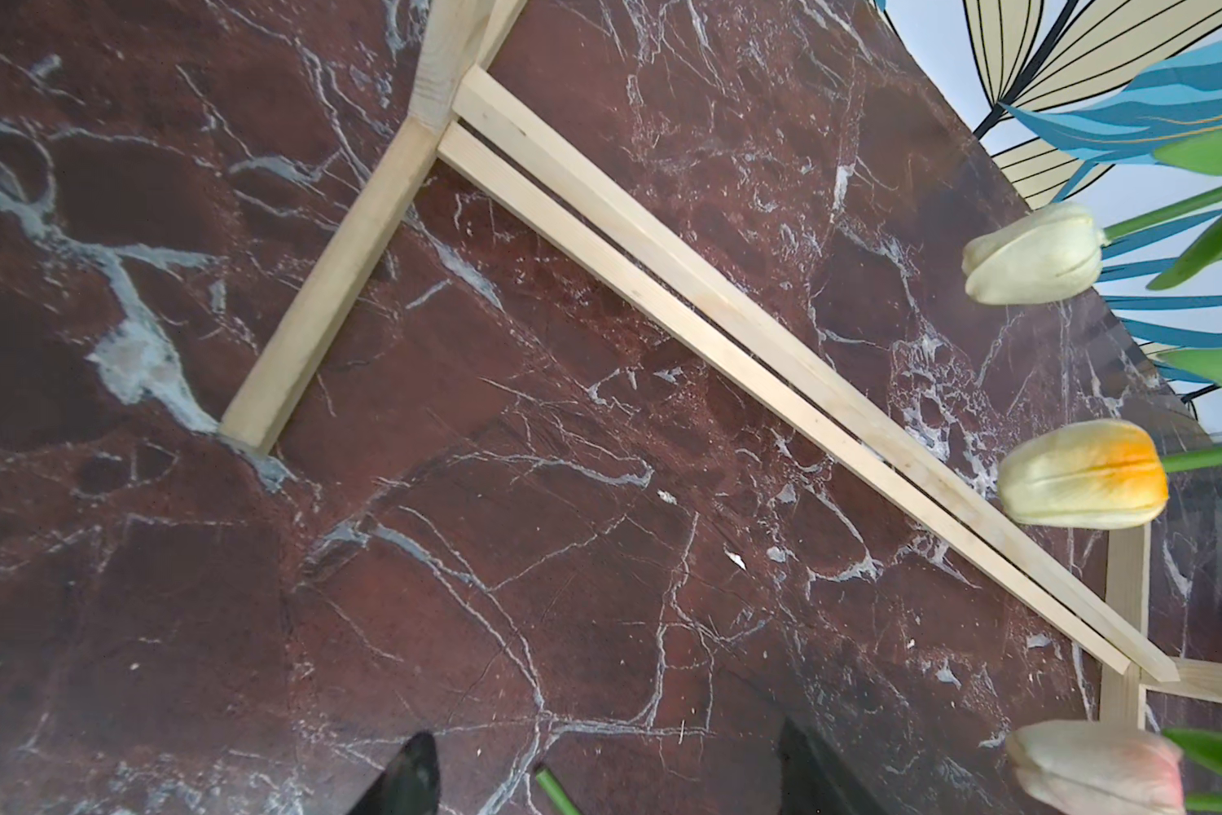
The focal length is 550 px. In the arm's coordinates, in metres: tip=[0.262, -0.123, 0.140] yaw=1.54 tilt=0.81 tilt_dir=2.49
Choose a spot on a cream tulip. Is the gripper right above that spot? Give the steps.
Cream tulip: at (1057, 258)
Spot straight below the gripper: (432, 640)
Error right in the image ≈ 0.180 m
Error up in the image ≈ 0.127 m
Image right, in the arm's axes = (cos(yaw), sin(yaw)) = (cos(1.54), sin(1.54)) = (0.031, 1.000)
Image up, in the arm's axes = (-sin(yaw), cos(yaw)) = (-1.000, 0.031)
Move = error right · image right + error up · image up = 0.180 · (0.031, 1.000) + 0.127 · (-1.000, 0.031) = (-0.121, 0.184) m
New position = tip + move = (0.262, -0.123) + (-0.121, 0.184) = (0.141, 0.061) m
Distance to move = √((-0.121)² + 0.184²) = 0.220 m
Lined up (within 0.02 m)? 0.220 ≥ 0.02, so no
